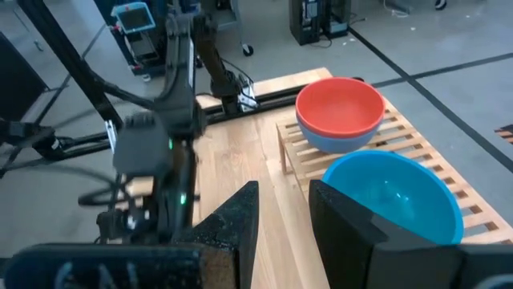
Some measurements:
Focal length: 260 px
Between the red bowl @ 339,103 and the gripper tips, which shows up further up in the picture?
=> the red bowl @ 339,103
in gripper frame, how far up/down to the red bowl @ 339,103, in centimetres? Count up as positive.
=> -4.4
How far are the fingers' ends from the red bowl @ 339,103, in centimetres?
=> 43.7
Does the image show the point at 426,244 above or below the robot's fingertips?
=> below
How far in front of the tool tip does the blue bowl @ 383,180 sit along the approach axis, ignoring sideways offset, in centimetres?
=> 21.7
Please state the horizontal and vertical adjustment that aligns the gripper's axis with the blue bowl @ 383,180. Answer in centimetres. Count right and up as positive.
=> 16.1, -11.1
